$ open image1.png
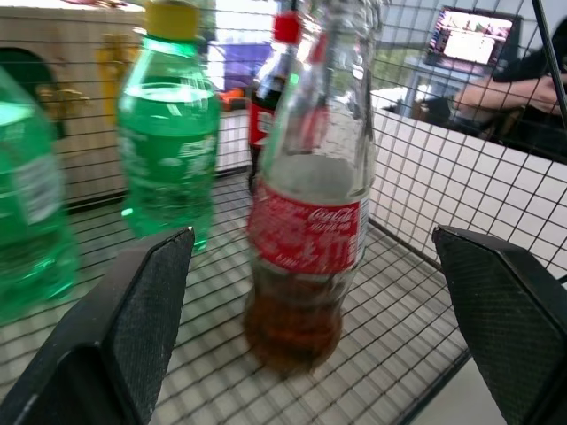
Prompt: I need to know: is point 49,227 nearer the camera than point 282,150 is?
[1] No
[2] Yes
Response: [1]

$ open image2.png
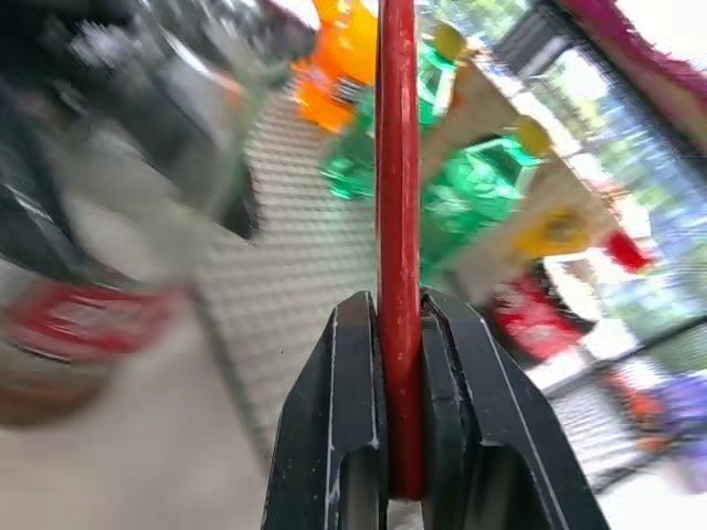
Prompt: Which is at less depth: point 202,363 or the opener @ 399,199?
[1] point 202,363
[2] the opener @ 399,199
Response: [2]

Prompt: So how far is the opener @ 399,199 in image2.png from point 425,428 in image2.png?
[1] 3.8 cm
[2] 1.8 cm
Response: [1]

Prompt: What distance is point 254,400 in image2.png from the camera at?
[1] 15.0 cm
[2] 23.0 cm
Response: [2]

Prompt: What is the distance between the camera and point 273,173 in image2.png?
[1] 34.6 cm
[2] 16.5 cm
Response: [1]

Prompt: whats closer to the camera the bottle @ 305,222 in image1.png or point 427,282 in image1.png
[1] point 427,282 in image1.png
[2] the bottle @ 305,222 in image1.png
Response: [2]

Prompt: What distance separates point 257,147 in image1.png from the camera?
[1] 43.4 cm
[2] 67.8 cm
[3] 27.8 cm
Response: [3]

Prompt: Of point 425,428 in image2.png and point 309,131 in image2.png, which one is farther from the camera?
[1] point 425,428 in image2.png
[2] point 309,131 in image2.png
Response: [2]

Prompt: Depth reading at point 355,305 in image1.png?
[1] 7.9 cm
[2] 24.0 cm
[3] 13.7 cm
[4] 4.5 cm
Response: [2]

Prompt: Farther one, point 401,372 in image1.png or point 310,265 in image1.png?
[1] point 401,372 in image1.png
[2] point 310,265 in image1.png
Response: [1]

